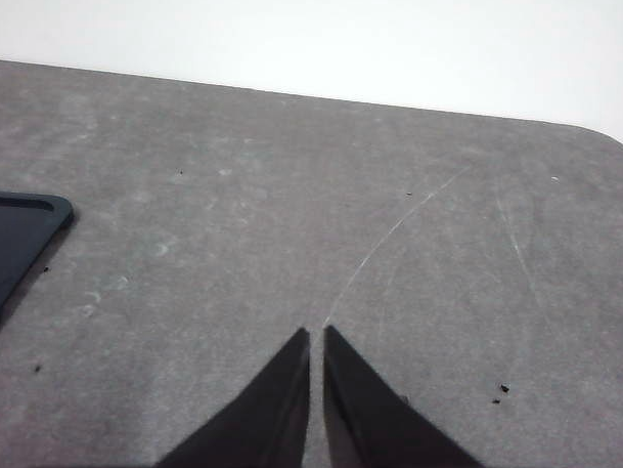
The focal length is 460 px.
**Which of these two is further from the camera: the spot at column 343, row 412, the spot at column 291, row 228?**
spot at column 291, row 228

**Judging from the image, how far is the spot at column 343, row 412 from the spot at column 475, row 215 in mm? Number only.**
396

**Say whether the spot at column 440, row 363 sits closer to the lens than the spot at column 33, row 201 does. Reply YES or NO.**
YES

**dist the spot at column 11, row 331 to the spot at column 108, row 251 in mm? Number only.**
85

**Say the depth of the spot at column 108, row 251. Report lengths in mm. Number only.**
332

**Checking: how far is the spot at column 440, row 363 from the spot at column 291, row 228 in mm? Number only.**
165

